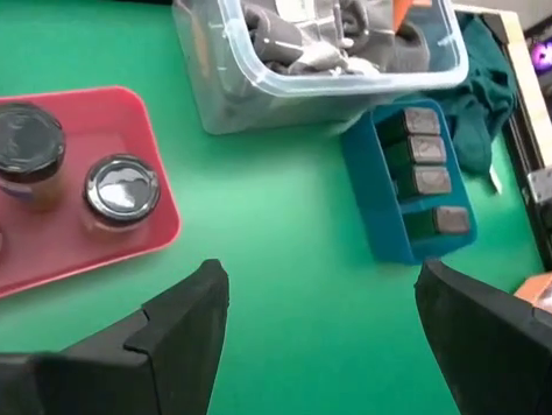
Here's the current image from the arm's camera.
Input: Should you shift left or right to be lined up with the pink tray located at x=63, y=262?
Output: Looks like left.
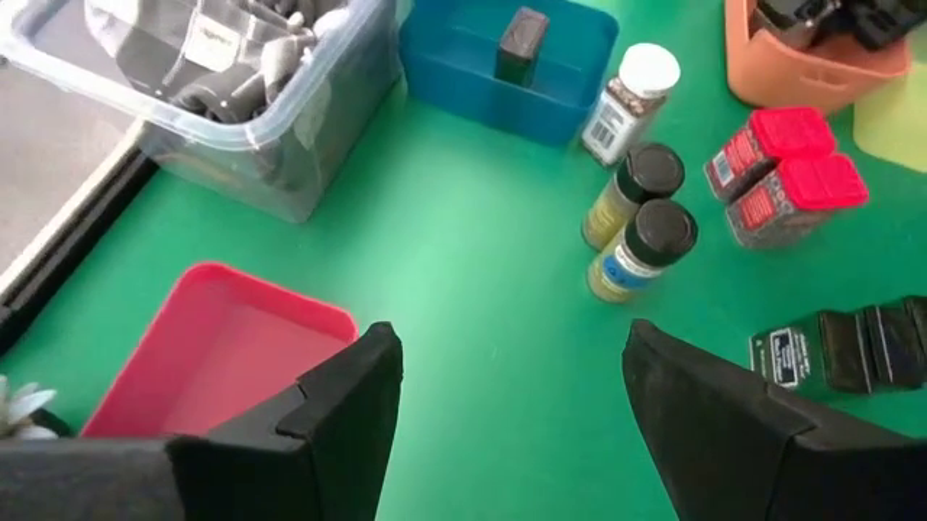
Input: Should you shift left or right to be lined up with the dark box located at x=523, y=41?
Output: Looks like right.
